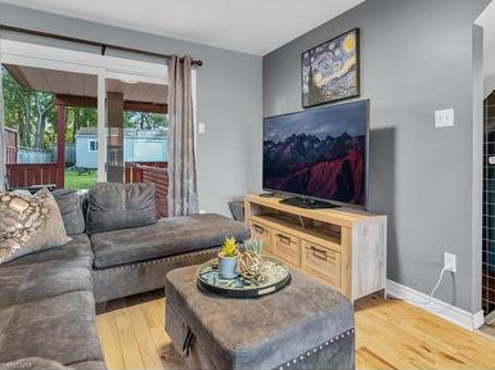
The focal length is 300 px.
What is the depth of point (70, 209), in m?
2.24
